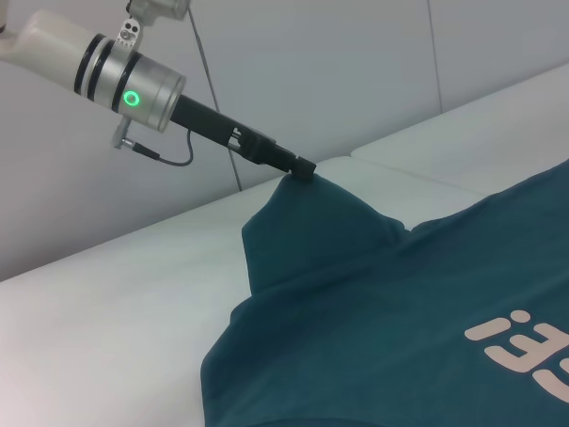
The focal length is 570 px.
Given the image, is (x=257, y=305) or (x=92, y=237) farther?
(x=92, y=237)

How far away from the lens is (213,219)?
0.80 m

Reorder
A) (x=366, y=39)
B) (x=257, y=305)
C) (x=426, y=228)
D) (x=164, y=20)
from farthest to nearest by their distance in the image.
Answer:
(x=366, y=39), (x=164, y=20), (x=426, y=228), (x=257, y=305)

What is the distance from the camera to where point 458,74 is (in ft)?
3.28

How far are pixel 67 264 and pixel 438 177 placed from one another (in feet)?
1.65

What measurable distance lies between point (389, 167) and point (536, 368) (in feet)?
1.54

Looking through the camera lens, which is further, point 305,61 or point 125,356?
point 305,61

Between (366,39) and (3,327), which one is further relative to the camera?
(366,39)

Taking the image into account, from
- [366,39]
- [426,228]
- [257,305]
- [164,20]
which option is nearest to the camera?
[257,305]

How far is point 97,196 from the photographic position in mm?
817

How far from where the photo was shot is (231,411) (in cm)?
40.5

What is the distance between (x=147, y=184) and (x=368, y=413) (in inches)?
22.24

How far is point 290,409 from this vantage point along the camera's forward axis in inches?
15.42

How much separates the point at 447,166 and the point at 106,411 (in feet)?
1.69

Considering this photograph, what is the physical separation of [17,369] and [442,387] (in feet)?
1.29

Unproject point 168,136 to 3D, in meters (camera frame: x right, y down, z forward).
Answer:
(-0.169, -0.112, 0.838)

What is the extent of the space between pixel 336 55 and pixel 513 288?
0.55 metres

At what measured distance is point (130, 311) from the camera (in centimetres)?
59.7

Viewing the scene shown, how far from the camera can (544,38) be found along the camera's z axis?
1.05 metres

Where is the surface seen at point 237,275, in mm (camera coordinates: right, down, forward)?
(-51, 67, 617)

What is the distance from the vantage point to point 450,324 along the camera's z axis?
435 millimetres

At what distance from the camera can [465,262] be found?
514mm

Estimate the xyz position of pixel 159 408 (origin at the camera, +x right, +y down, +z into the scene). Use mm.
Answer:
(-96, 150, 440)
